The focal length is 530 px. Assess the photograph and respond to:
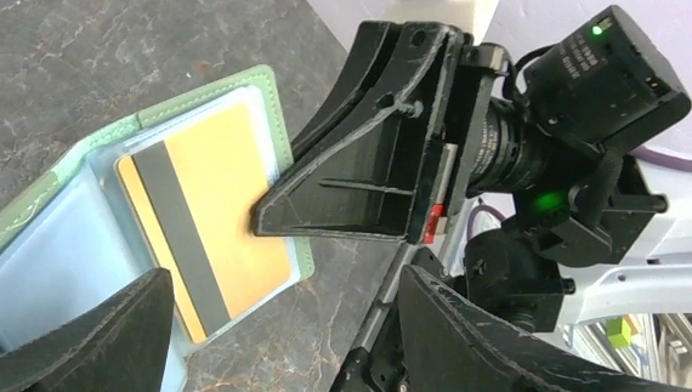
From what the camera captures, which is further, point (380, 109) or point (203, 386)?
point (203, 386)

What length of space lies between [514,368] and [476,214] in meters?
0.588

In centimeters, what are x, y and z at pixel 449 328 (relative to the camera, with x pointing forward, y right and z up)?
(10.1, 1.9, -2.5)

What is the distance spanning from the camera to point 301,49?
0.609 meters

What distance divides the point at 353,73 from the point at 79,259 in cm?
15.6

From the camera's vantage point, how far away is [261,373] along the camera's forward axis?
366 mm

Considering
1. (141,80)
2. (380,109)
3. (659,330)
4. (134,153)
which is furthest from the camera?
(659,330)

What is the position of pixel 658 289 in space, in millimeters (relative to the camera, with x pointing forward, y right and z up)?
(406, 228, -69)

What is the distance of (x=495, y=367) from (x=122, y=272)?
13.3 cm

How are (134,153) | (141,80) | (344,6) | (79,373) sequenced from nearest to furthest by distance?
(79,373) → (134,153) → (141,80) → (344,6)

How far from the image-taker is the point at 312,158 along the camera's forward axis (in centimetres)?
22.2

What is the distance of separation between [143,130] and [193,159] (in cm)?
2.0

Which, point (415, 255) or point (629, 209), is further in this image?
point (415, 255)

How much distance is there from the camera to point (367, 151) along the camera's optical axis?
0.243 meters

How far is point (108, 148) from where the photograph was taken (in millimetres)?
165

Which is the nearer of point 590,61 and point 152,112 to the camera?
point 152,112

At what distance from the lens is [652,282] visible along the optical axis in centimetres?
40.5

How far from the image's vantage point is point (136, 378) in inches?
4.29

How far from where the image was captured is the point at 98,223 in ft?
0.528

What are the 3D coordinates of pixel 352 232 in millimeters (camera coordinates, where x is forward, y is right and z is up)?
(243, 2, -17)

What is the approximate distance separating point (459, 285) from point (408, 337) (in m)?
0.349

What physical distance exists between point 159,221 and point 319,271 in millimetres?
287

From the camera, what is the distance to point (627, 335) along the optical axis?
887 mm
